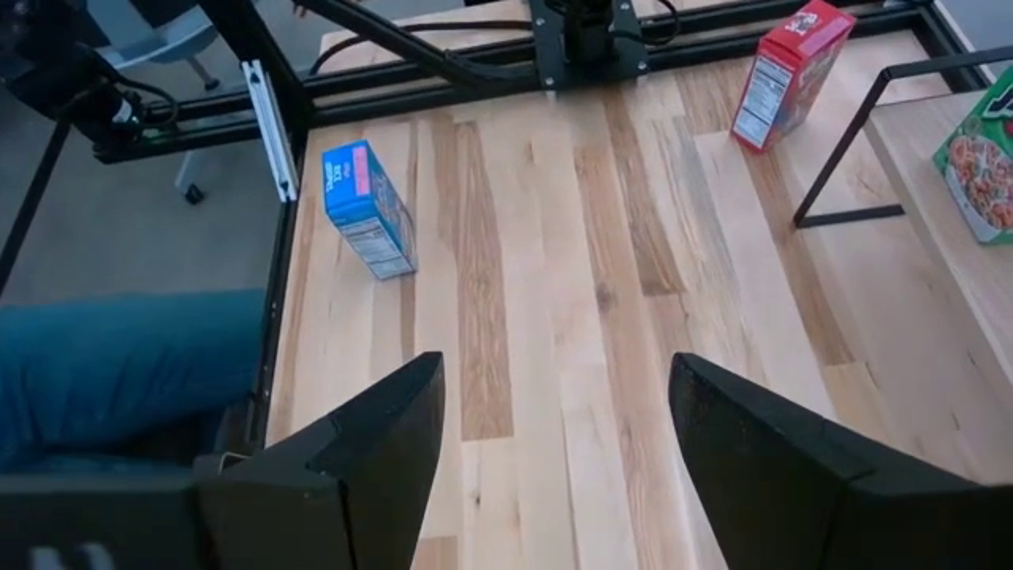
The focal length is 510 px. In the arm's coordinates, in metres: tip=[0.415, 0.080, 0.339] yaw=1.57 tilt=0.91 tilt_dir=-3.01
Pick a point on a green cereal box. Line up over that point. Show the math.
Green cereal box: pixel (975, 151)
Going straight down, the gripper lands at: (602, 534)
Gap right in the image ~ 0.243 m
Gap up in the image ~ 0.186 m
Image right, in the arm's axes = (cos(yaw), sin(yaw)) = (cos(1.57), sin(1.57)) = (0.001, 1.000)
Image up, in the arm's axes = (-sin(yaw), cos(yaw)) = (-1.000, 0.001)
Move = gap right * image right + gap up * image up = 0.243 * (0.001, 1.000) + 0.186 * (-1.000, 0.001) = (-0.186, 0.243) m
New position = tip + move = (0.415, 0.080) + (-0.186, 0.243) = (0.229, 0.323) m
Distance to move = sqrt((-0.186)**2 + 0.243**2) = 0.306 m
Already lined up (within 0.02 m)? 0.306 >= 0.02, so no
